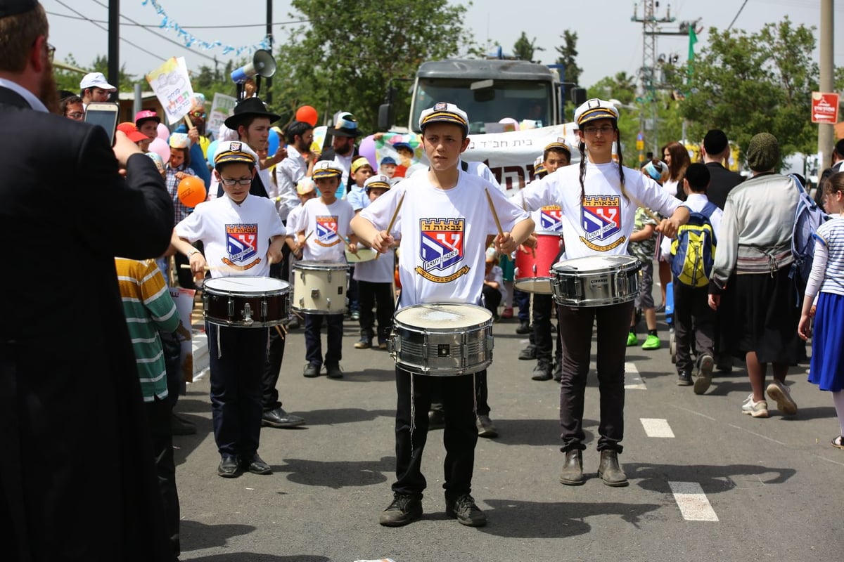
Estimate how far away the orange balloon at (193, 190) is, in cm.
904.7
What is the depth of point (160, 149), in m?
12.633
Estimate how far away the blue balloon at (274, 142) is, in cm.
1408.2
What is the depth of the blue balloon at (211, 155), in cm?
1056.6
